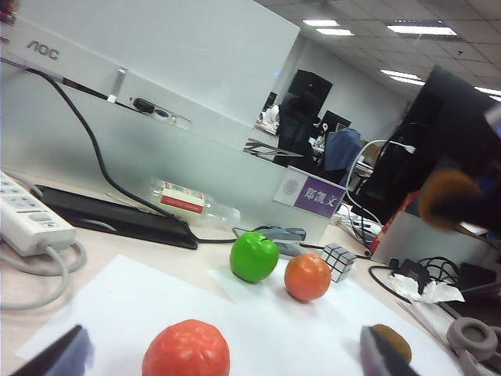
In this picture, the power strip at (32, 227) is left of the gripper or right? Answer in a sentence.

The power strip at (32, 227) is positioned to the gripper's left.

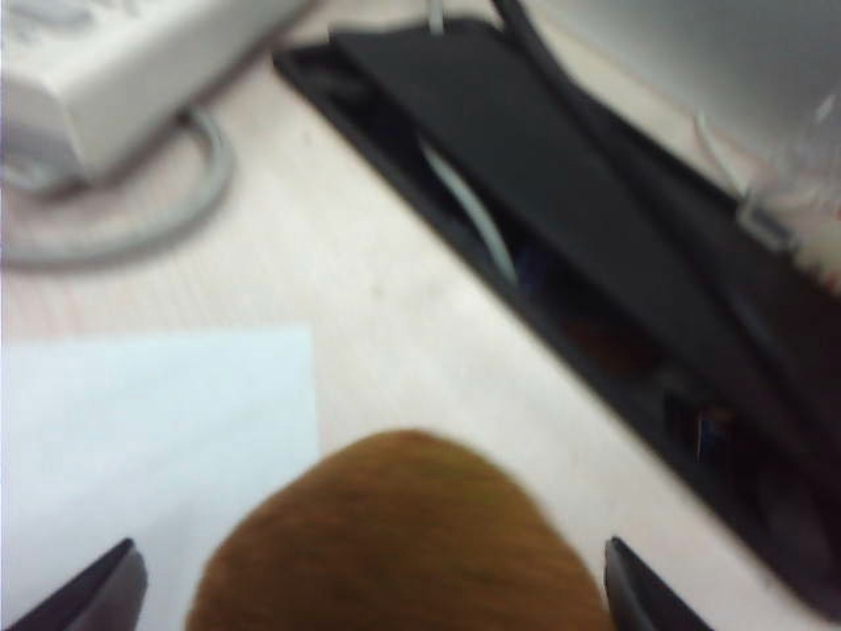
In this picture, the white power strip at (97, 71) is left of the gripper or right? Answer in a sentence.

The white power strip at (97, 71) is positioned to the gripper's left.

